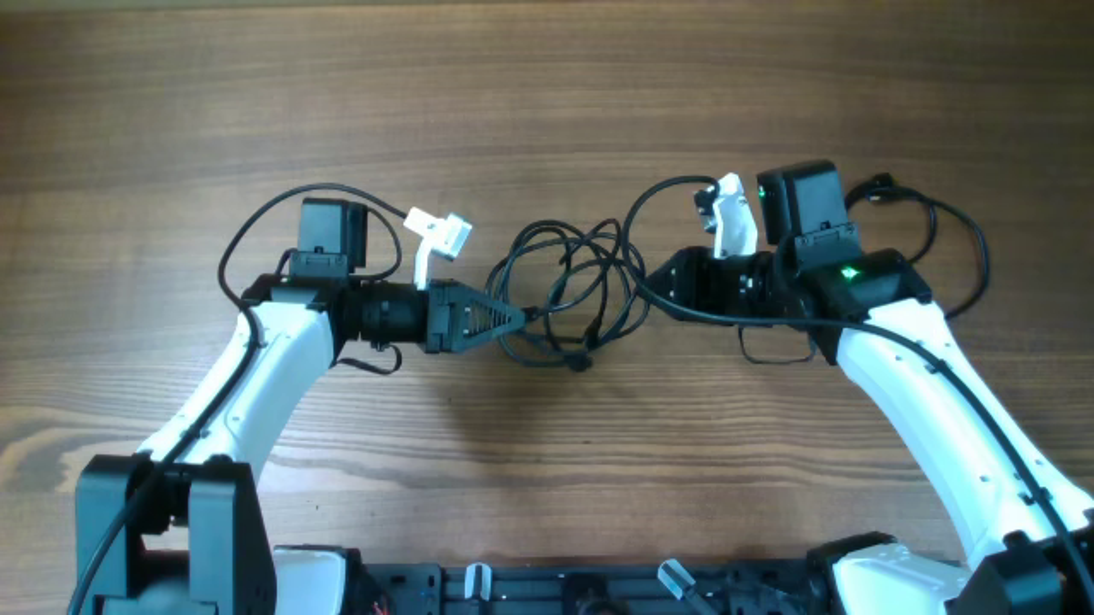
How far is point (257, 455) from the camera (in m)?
0.489
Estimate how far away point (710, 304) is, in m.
0.694
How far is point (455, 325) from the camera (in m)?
0.723
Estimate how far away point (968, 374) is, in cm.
49.0
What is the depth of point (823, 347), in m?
0.579
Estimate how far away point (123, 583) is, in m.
0.428
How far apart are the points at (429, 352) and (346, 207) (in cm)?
14.7
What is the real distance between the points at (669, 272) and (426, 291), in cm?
22.9
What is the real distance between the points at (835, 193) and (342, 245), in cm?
40.8
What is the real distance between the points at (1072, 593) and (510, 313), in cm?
48.2
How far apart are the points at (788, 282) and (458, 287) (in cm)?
29.2
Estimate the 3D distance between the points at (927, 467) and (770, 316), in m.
0.211
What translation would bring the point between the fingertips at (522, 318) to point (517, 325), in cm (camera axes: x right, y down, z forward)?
-0.5, 0.7, -0.6
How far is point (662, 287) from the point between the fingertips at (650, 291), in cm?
1.4
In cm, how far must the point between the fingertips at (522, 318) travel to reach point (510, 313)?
1.6
